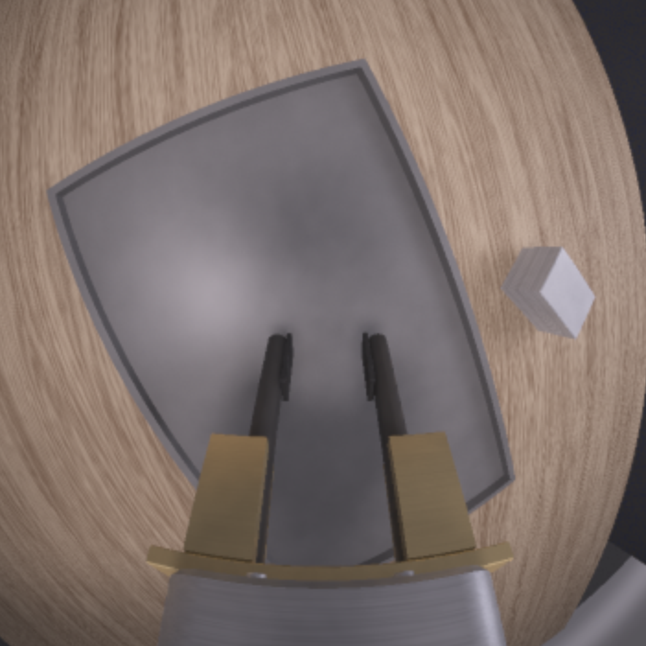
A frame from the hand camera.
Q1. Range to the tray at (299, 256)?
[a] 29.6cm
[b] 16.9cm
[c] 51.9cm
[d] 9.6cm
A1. [b] 16.9cm

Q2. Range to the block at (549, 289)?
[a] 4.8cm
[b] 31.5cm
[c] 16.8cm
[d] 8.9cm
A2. [c] 16.8cm

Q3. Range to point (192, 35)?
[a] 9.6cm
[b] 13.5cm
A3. [b] 13.5cm

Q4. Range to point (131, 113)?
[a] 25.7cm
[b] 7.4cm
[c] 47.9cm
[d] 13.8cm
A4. [d] 13.8cm

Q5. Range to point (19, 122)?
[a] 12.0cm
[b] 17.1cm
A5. [a] 12.0cm

